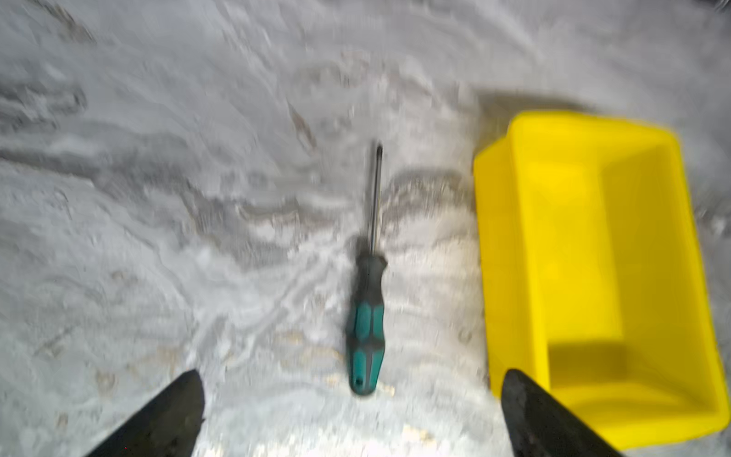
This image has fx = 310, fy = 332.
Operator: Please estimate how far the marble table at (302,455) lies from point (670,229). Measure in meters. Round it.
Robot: 0.38
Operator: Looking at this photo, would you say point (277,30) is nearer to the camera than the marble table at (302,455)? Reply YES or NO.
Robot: NO
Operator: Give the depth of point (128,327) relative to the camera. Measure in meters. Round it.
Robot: 0.24
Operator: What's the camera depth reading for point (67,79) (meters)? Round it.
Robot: 0.25
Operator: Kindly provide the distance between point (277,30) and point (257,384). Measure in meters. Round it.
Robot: 0.31
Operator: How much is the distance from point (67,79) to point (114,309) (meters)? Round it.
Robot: 0.19
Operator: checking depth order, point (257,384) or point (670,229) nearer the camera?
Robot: point (257,384)
